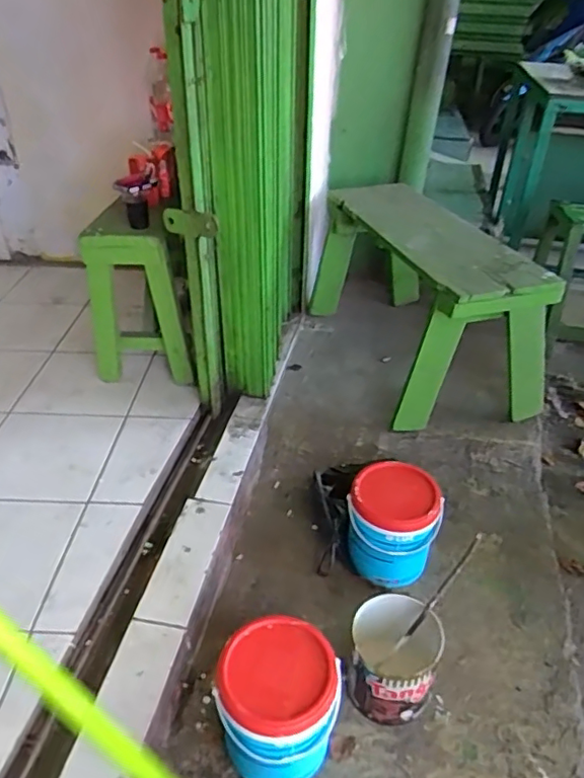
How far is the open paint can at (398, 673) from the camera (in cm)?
100.6
